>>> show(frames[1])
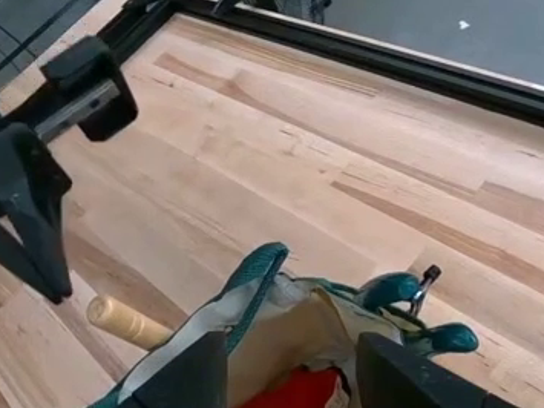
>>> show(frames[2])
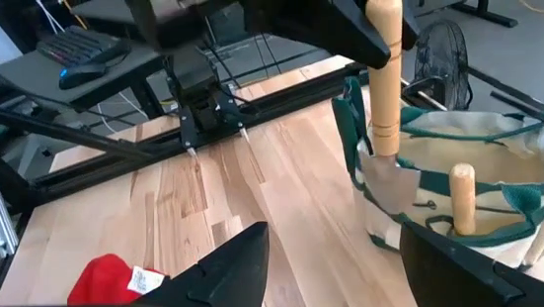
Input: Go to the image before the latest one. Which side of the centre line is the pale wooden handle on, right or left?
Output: Left.
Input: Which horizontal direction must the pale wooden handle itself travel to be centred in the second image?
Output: Left.
